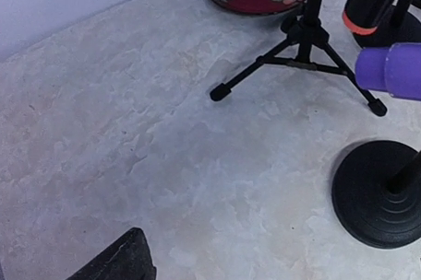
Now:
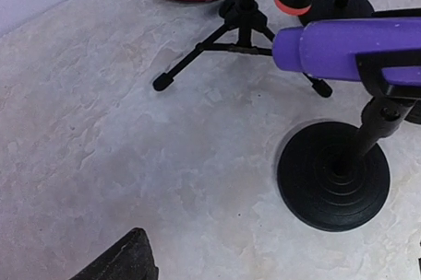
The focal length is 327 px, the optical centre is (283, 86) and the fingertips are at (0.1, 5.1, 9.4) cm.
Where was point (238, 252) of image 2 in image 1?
[289, 265]
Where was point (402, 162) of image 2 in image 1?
out of view
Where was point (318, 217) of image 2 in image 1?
[370, 234]
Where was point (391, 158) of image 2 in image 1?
out of view
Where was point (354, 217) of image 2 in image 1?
[405, 235]
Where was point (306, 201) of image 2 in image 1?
[360, 217]
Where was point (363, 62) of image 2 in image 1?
out of view
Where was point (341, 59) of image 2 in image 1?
out of view
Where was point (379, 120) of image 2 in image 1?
out of view
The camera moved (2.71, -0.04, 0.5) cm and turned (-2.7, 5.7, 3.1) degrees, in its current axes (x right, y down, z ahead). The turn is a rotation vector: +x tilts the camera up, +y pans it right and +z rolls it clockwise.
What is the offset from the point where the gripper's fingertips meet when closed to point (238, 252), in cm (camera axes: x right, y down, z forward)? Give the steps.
In image 1: (289, 265)
Lens distortion: too large to triangulate
Depth: about 26.0 cm
Right of the camera: about -3.9 cm
Down from the camera: about 14.7 cm
From the fingertips = (right, down, depth) - fingertips = (-3.9, 14.7, 26.0) - (0.1, 5.1, 9.4) = (-4.0, 9.6, 16.6) cm
If I closed now, would that point be between the fingertips? no
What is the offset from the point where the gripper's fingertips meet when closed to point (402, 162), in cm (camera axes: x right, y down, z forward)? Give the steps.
In image 1: out of view, so can't triangulate
Depth: about 33.0 cm
Right of the camera: about 12.8 cm
Down from the camera: about 8.3 cm
From the fingertips = (right, down, depth) - fingertips = (12.8, 8.3, 33.0) - (0.1, 5.1, 9.4) = (12.7, 3.2, 23.6) cm
If I closed now, would that point be between the fingertips? no
